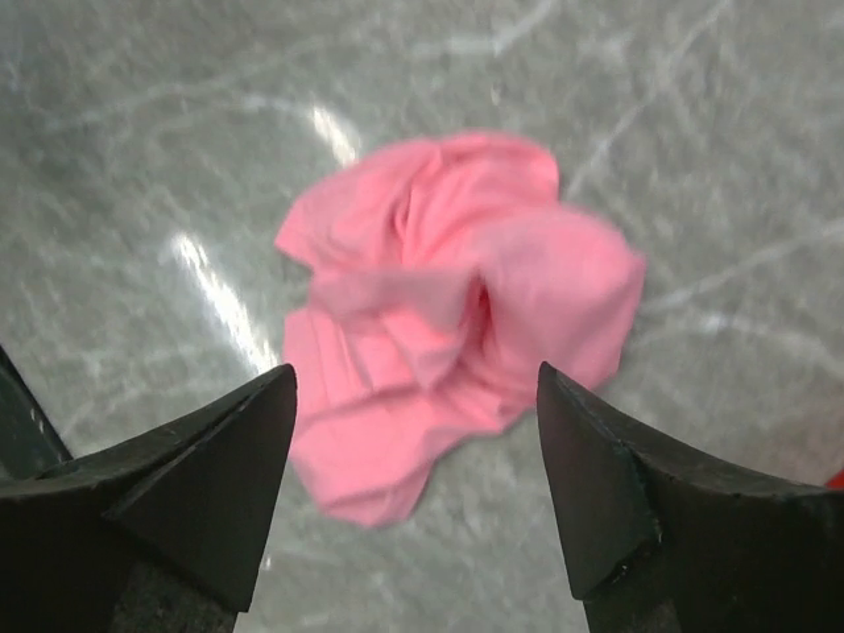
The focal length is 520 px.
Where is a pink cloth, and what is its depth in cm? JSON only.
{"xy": [458, 277], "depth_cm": 26.0}
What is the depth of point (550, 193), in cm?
36.2
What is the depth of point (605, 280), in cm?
29.2
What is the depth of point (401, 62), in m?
0.399
